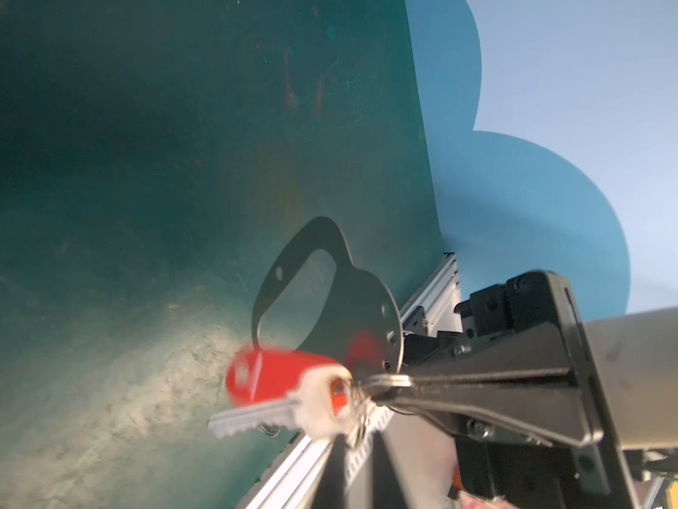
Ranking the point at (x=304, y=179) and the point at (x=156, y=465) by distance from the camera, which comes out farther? The point at (x=304, y=179)
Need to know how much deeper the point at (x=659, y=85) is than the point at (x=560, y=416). Approximately 11.9 inches
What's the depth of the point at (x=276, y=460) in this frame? Approximately 11.9 inches
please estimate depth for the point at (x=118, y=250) Approximately 8.4 inches
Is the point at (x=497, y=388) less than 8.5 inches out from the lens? Yes
